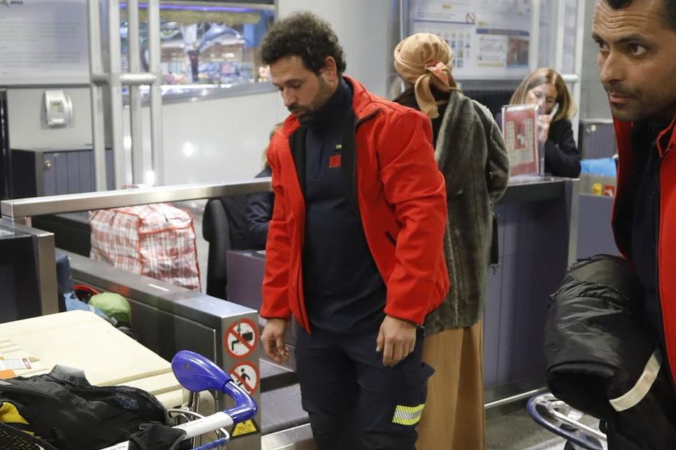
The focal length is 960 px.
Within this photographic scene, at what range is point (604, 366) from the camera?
1463 mm

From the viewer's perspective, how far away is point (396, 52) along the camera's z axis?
11.0 feet

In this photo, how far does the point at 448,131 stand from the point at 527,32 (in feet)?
16.1

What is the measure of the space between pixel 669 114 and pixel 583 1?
18.3ft

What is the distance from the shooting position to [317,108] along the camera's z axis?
8.90 feet

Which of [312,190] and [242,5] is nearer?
[312,190]

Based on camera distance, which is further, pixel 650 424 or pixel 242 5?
pixel 242 5

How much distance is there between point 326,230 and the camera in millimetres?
2752

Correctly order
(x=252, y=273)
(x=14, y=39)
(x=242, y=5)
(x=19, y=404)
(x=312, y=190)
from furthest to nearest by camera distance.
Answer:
(x=242, y=5)
(x=14, y=39)
(x=252, y=273)
(x=312, y=190)
(x=19, y=404)

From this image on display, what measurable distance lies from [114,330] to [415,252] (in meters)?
0.92

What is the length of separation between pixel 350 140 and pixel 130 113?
2521 millimetres

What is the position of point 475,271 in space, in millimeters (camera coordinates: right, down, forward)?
(496, 173, 3533)

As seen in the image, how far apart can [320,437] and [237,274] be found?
5.78ft

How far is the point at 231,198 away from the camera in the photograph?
458 centimetres

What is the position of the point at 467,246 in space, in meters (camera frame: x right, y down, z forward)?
(0.46, 0.08, 3.53)

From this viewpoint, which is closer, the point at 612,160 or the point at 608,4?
the point at 608,4

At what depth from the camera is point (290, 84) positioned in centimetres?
265

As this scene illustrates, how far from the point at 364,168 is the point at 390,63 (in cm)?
440

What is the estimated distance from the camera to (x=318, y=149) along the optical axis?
2.75m

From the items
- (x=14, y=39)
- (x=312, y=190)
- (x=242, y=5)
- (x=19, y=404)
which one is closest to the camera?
(x=19, y=404)

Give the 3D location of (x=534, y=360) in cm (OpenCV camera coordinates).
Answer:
(96, 67, 477)

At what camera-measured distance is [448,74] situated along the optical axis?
135 inches

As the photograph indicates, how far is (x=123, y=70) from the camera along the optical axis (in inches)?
208
